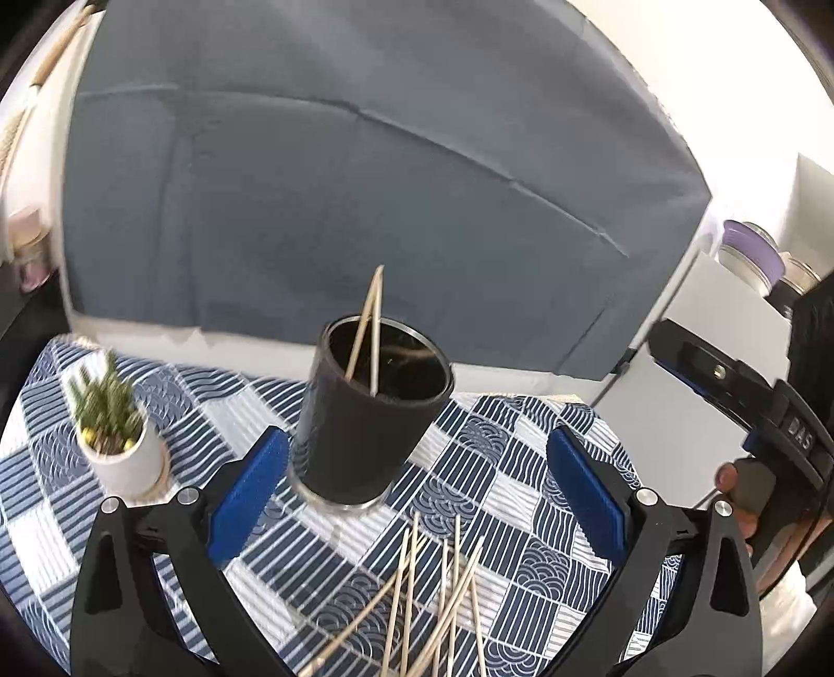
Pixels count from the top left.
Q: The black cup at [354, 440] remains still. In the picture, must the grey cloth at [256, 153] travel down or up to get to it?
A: down
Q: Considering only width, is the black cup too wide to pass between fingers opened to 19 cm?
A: no
